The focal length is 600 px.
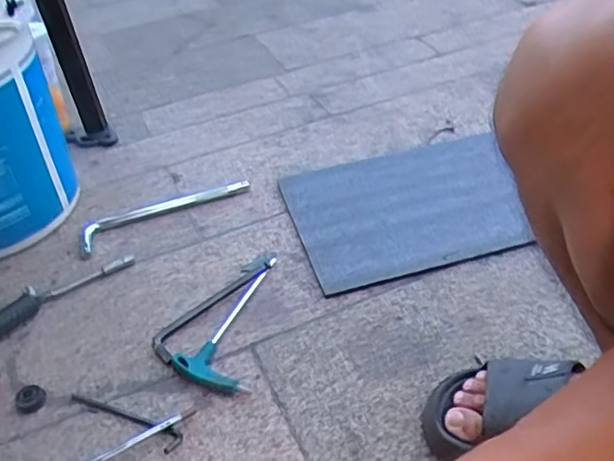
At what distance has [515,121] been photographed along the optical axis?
33.3 cm

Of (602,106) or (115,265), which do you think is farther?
(115,265)

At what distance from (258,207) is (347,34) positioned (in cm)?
58.3

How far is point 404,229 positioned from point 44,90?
51.9 centimetres

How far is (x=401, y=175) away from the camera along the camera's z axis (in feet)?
2.927

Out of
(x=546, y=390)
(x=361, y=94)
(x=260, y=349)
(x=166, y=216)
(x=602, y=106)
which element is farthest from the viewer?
(x=361, y=94)

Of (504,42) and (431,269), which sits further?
(504,42)

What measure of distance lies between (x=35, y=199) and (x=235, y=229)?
0.270m

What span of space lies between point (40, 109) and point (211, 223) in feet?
0.878

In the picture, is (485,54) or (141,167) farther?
(485,54)

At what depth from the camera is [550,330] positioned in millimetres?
670

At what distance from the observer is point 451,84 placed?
1.098 metres

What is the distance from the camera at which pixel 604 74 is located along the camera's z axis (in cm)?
28.0

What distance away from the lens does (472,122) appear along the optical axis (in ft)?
3.294

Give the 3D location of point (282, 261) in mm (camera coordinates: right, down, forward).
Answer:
(-32, 40, 784)

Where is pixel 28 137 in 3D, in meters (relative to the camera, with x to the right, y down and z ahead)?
(-0.357, -0.119, 0.775)

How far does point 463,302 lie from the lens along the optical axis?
710mm

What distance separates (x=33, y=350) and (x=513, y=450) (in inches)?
22.87

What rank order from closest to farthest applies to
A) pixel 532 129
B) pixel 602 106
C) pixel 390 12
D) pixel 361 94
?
pixel 602 106 < pixel 532 129 < pixel 361 94 < pixel 390 12

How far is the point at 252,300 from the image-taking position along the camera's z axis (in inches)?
28.64

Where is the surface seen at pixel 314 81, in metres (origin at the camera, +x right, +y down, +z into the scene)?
(0.015, -0.278, 1.124)

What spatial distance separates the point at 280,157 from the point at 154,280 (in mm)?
295

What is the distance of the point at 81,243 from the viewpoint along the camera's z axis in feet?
2.685
